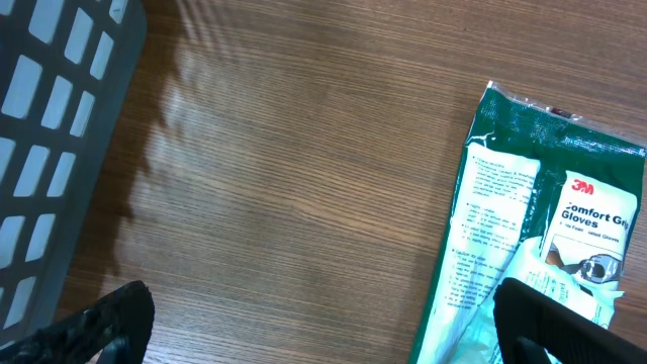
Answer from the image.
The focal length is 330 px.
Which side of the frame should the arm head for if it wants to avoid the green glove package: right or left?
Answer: Left
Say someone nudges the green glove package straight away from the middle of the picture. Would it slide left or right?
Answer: Right
